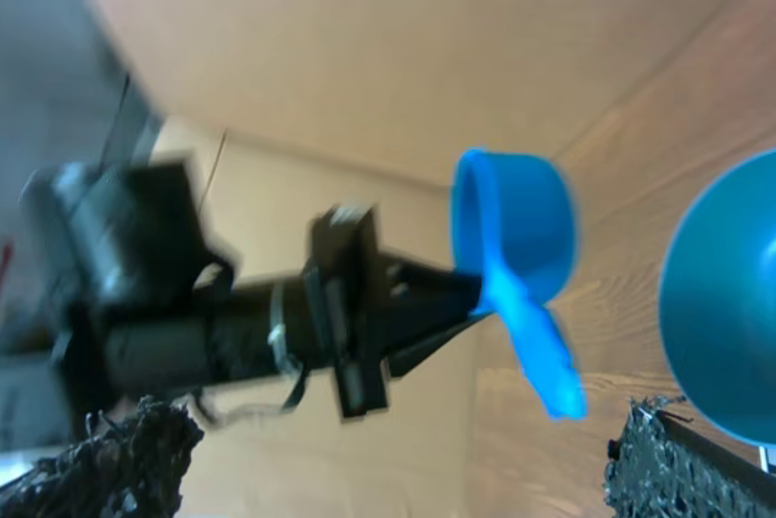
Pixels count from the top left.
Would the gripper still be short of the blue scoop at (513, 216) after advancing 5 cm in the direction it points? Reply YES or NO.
YES
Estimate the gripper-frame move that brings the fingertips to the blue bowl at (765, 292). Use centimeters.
right: 25, down: 9, forward: 22
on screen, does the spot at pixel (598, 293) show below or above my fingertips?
above
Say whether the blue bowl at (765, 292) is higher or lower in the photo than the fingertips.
higher
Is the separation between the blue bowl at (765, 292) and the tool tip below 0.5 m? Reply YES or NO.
YES
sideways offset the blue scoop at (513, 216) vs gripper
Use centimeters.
right: 5
